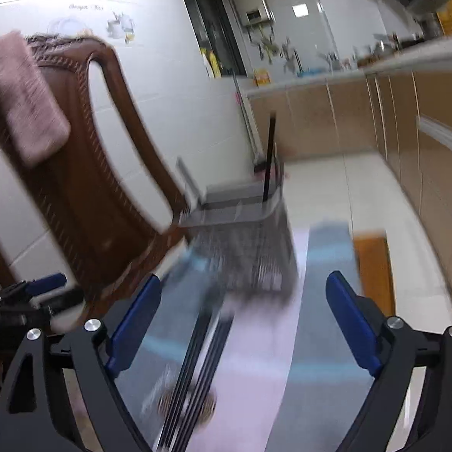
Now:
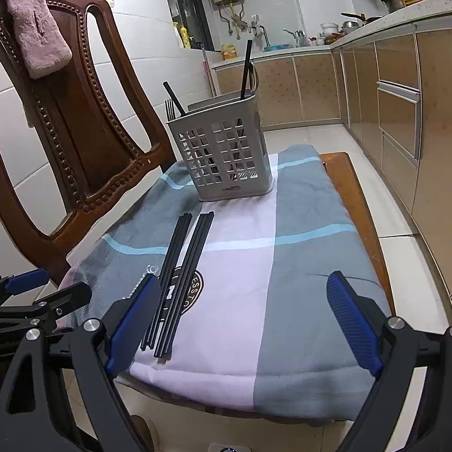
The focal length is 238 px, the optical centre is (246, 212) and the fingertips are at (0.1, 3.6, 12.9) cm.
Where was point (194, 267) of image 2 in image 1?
[209, 382]
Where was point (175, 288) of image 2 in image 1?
[191, 399]
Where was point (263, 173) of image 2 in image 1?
[289, 277]
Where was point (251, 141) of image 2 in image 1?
[275, 249]
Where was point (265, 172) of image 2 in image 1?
[289, 279]
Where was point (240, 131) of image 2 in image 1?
[262, 239]
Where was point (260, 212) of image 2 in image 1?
[281, 324]
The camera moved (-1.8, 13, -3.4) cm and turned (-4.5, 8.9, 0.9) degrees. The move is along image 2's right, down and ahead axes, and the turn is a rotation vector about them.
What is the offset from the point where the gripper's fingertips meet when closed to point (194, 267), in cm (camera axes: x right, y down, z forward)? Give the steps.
Match in image 1: (209, 382)
Lens distortion: too large to triangulate
Depth by eye ~ 28.0 cm
Right of the camera ~ -6.3 cm
Down from the camera ~ 6.7 cm
Offset = (right, down, depth) - fingertips = (-6.3, 6.7, 28.0) - (0.1, 3.6, 12.9) = (-6.4, 3.1, 15.1) cm
Would closing now pinch that exact spot? no
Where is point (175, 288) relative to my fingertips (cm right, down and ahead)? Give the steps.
Match in image 1: (191, 399)
Lens distortion: too large to triangulate
Depth by eye ~ 25.4 cm
Right of the camera ~ -8.1 cm
Down from the camera ~ 8.8 cm
Offset = (right, down, depth) - fingertips = (-8.1, 8.8, 25.4) - (0.1, 3.6, 12.9) = (-8.2, 5.2, 12.5) cm
Would closing now pinch that exact spot? no
